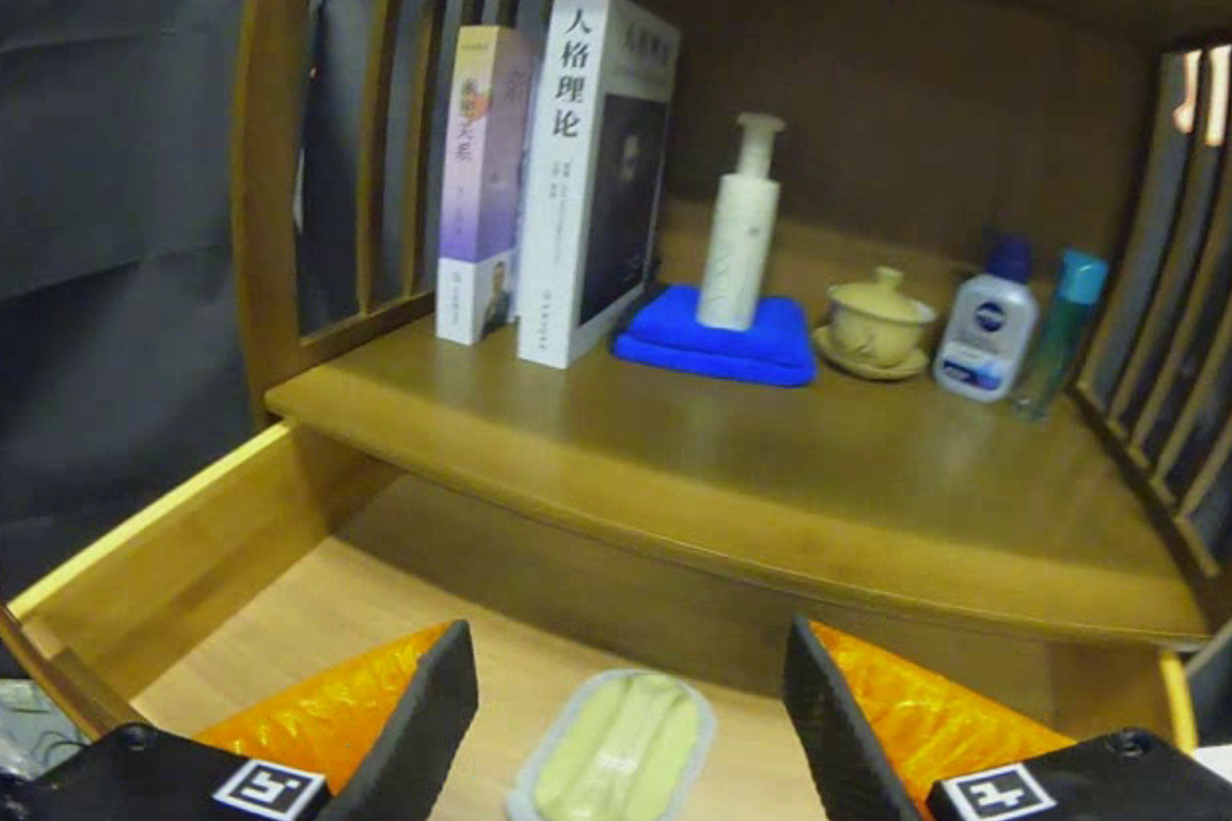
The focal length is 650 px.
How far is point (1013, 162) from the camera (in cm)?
43.6
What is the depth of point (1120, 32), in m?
0.340
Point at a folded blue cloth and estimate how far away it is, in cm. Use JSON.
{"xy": [719, 338], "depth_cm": 41.9}
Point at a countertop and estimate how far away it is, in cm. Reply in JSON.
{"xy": [792, 480], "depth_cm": 31.3}
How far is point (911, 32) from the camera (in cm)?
42.1
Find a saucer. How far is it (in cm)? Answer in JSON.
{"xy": [897, 372], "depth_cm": 43.4}
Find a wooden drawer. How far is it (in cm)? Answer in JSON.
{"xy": [200, 573], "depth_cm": 25.5}
